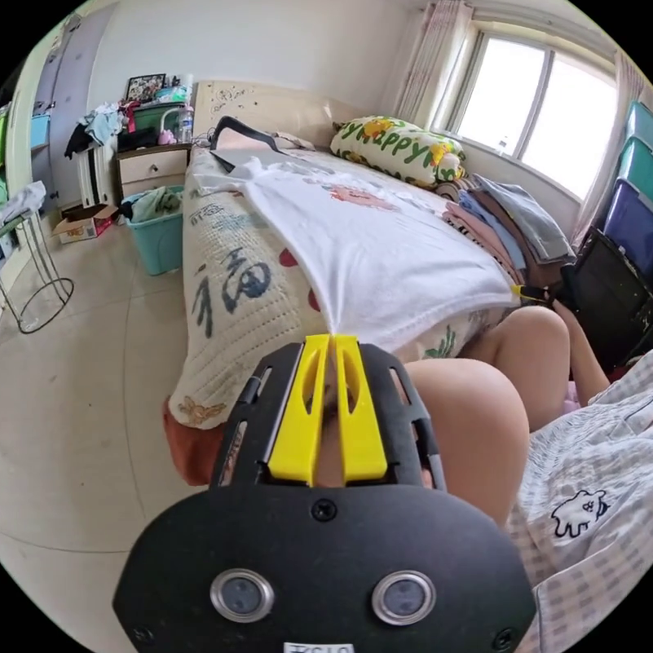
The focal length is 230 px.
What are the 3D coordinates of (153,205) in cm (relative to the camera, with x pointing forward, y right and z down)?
(76.0, -76.8, -53.7)

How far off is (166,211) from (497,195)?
1.394 metres

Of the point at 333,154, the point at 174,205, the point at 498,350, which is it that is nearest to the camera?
the point at 498,350

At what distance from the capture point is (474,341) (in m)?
0.448

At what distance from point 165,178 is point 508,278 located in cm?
207.7

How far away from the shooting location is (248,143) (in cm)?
130.3

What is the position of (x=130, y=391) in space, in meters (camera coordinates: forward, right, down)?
(0.542, -0.613, 0.201)

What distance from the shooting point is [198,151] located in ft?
3.472

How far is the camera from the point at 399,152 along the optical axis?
1.407 metres

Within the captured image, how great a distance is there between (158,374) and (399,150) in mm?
2020

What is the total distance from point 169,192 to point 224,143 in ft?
2.265

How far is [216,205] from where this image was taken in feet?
1.172

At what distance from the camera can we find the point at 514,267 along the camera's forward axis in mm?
554

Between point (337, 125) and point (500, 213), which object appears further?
point (337, 125)

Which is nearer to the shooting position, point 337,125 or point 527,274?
point 527,274

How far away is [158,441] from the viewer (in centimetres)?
48.1

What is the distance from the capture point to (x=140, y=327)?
0.704 metres

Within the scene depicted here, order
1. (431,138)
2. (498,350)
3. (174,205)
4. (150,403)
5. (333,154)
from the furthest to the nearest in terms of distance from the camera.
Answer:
(333,154)
(431,138)
(174,205)
(150,403)
(498,350)

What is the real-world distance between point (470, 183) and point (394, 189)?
1078 mm

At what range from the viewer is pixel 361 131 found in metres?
1.525

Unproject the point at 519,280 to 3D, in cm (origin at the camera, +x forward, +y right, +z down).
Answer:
(55.2, 59.8, -14.4)

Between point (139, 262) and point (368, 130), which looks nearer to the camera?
point (139, 262)

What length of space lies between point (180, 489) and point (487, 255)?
3.366 ft
